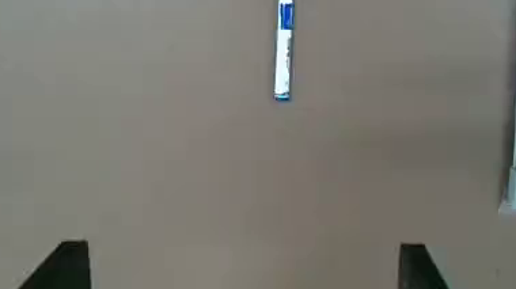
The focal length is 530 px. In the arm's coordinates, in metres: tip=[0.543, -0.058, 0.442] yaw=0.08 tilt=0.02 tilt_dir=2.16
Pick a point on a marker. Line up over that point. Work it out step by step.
Marker: pixel (287, 2)
Where the gripper would land: (278, 85)
Error right in the picture ~ 0.009 m
Error up in the picture ~ 0.092 m
Picture right, in the arm's axes = (cos(yaw), sin(yaw)) = (cos(0.08), sin(0.08)) = (0.997, 0.080)
Picture up, in the arm's axes = (-sin(yaw), cos(yaw)) = (-0.080, 0.997)
Move = error right * picture right + error up * picture up = 0.009 * (0.997, 0.080) + 0.092 * (-0.080, 0.997) = (0.002, 0.092) m
Goal = tip + move = (0.543, -0.058) + (0.002, 0.092) = (0.545, 0.034) m
Length of the move = sqrt(0.002**2 + 0.092**2) = 0.092 m
Lined up before moving (within 0.02 m)? 0.092 >= 0.02, so no
